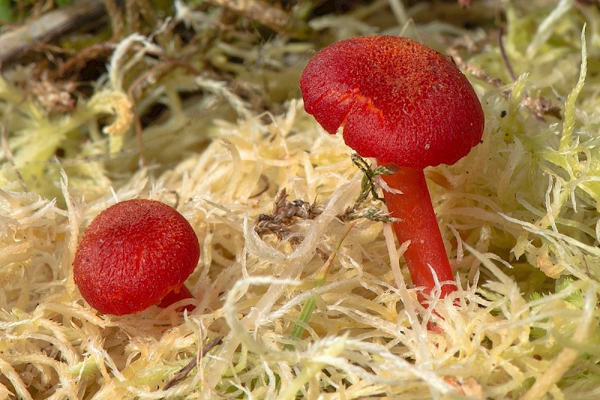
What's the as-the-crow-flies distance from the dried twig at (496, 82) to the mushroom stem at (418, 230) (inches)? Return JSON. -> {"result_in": 1.2}
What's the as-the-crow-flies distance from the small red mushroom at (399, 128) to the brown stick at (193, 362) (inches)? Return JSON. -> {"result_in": 1.1}
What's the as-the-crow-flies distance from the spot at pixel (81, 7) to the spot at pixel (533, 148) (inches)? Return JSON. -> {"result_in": 2.7}
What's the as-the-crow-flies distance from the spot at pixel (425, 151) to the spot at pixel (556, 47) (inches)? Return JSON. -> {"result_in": 2.5}
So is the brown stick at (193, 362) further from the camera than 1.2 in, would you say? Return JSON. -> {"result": true}
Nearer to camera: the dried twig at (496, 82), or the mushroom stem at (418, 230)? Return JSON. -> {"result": "mushroom stem"}
